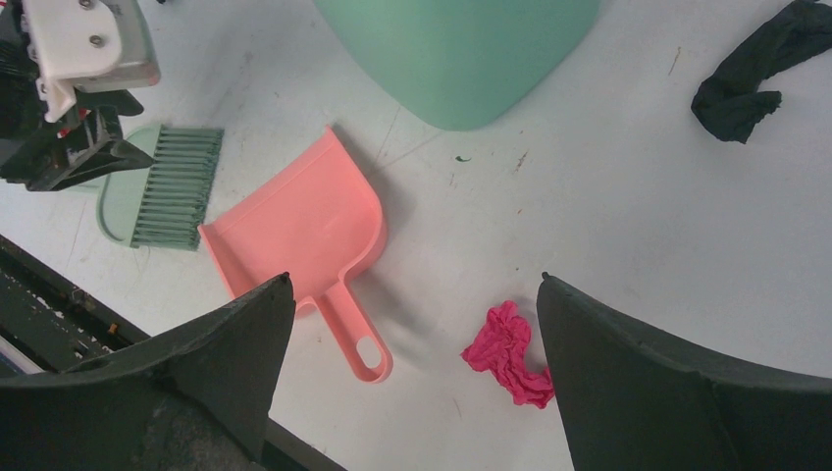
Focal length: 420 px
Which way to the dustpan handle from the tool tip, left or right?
Left.

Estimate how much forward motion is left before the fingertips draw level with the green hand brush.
194 millimeters.

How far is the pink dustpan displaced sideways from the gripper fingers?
94 millimeters to the left.

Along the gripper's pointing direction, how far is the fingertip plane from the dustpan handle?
66 millimeters.

